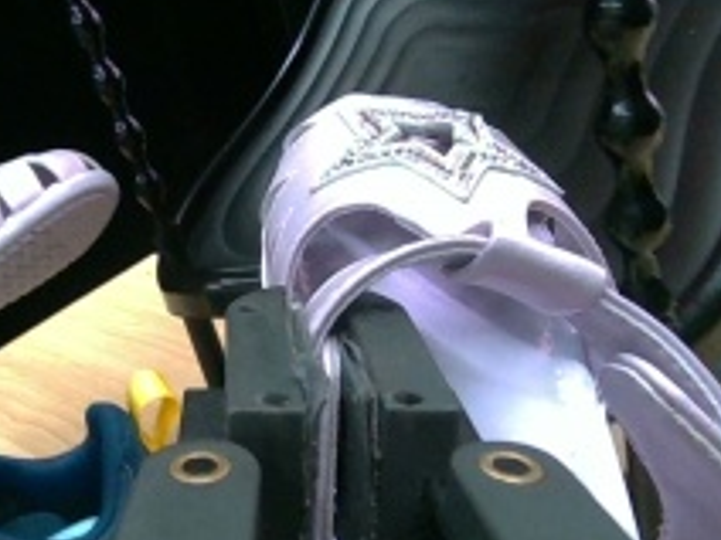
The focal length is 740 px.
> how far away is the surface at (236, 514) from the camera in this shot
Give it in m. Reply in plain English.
Looking through the camera, the surface at (236, 514) is about 0.062 metres away.
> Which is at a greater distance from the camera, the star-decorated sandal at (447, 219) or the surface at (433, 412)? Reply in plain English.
Checking the star-decorated sandal at (447, 219) against the surface at (433, 412), the farther from the camera turns out to be the star-decorated sandal at (447, 219).
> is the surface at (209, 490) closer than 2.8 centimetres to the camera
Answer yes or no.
no
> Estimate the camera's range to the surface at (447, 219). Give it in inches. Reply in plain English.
From where the picture was taken, the surface at (447, 219) is about 4.6 inches away.
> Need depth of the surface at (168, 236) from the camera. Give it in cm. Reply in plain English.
In this image, the depth of the surface at (168, 236) is roughly 38.6 centimetres.
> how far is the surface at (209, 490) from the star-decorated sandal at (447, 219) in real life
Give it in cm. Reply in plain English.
From the star-decorated sandal at (447, 219) to the surface at (209, 490) it is 6.4 centimetres.
